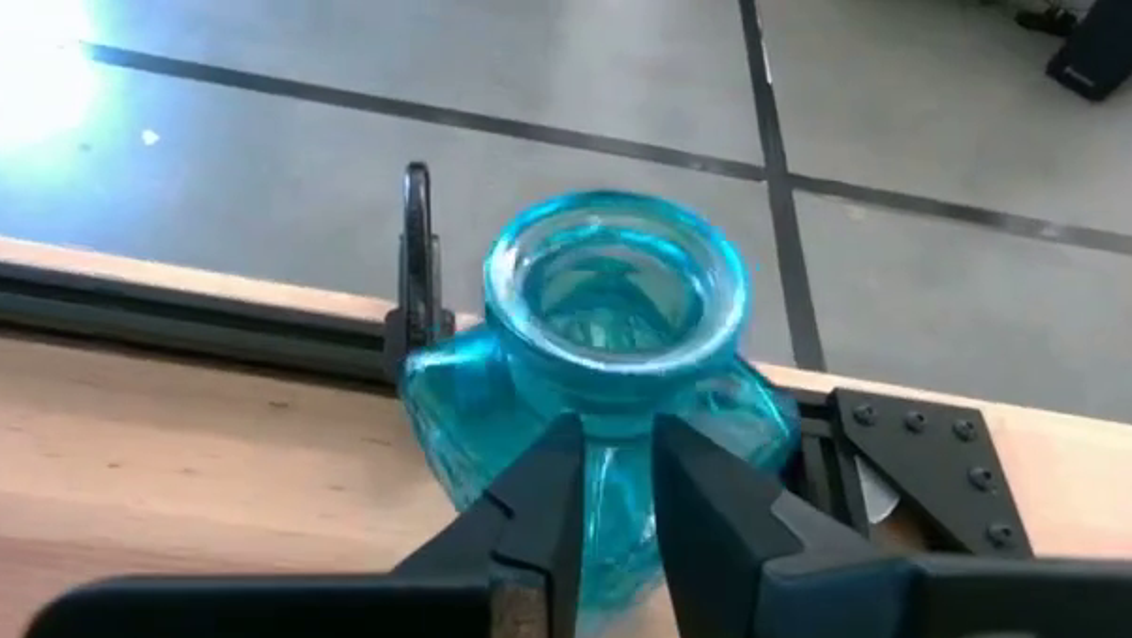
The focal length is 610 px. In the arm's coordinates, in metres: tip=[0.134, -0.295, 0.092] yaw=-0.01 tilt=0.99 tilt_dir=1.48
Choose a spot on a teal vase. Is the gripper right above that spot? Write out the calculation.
Teal vase: pixel (591, 377)
Where the gripper would land: (617, 443)
Error right in the image ≈ -0.006 m
Error up in the image ≈ 0.005 m
Image right, in the arm's axes = (cos(yaw), sin(yaw)) = (cos(-0.01), sin(-0.01)) = (1.000, -0.010)
Image up, in the arm's axes = (-sin(yaw), cos(yaw)) = (0.010, 1.000)
Move = error right × image right + error up × image up = -0.006 × (1.000, -0.010) + 0.005 × (0.010, 1.000) = (-0.006, 0.005) m
Target = tip + move = (0.134, -0.295) + (-0.006, 0.005) = (0.128, -0.290) m
Length of the move = √((-0.006)² + 0.005²) = 0.008 m
Lined up (within 0.02 m)? 0.008 < 0.02, so yes
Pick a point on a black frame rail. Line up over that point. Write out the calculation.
Black frame rail: pixel (172, 322)
Where the gripper would land: (617, 443)
Error right in the image ≈ -0.140 m
Error up in the image ≈ 0.083 m
Image right, in the arm's axes = (cos(yaw), sin(yaw)) = (cos(-0.01), sin(-0.01)) = (1.000, -0.010)
Image up, in the arm's axes = (-sin(yaw), cos(yaw)) = (0.010, 1.000)
Move = error right × image right + error up × image up = -0.140 × (1.000, -0.010) + 0.083 × (0.010, 1.000) = (-0.139, 0.084) m
Target = tip + move = (0.134, -0.295) + (-0.139, 0.084) = (-0.005, -0.211) m
Length of the move = √((-0.139)² + 0.084²) = 0.162 m
Lined up to begin with (within 0.02 m)? 0.162 ≥ 0.02, so no
